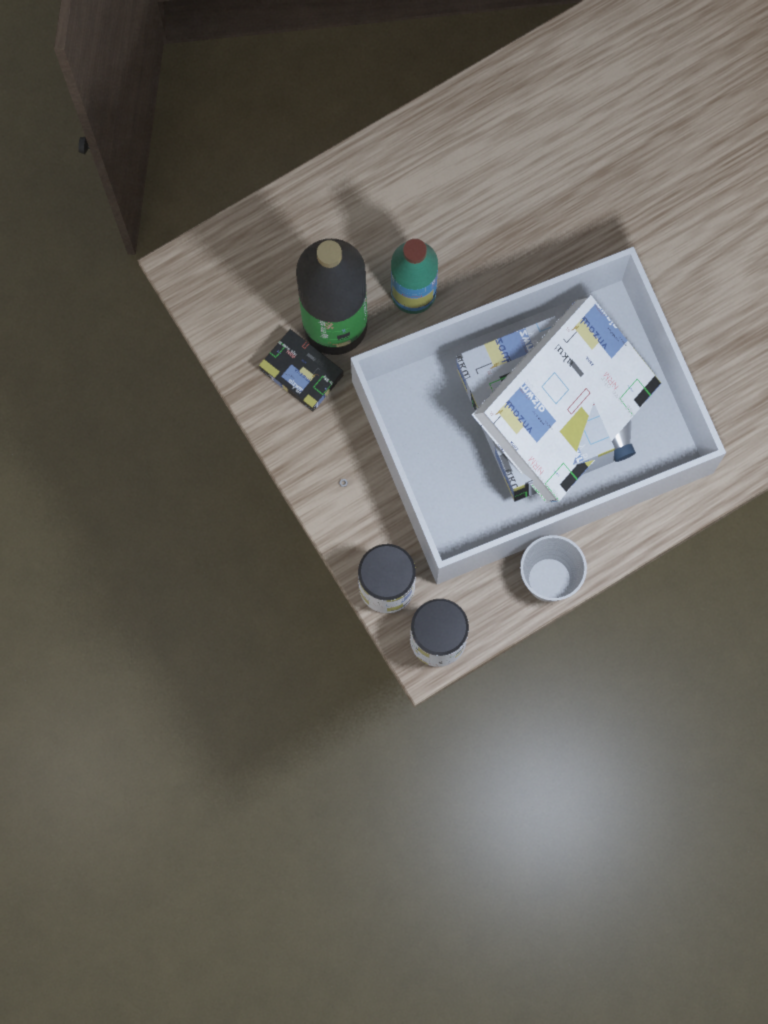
Prompt: depth from camera for the book near (565, 397)
In meters, please.
Response: 2.97

Prompt: How far off is the cup near (553, 568) from whoever took this picture? In meters, please.
Response: 3.05

Prompt: Which of these is closer to the viewer: pixel (633, 582) or the can near (386, 578)?
Response: can near (386, 578)

Prompt: How far into the scene is pixel (598, 689), counting from the camera? In meters, please.
Response: 3.84

Prompt: Tell me the distance from the camera to pixel (383, 1020). In meters, please.
Response: 3.73

Prompt: Distance between the can near (386, 578) and the book near (565, 397) please
In meters, please.
Response: 0.33

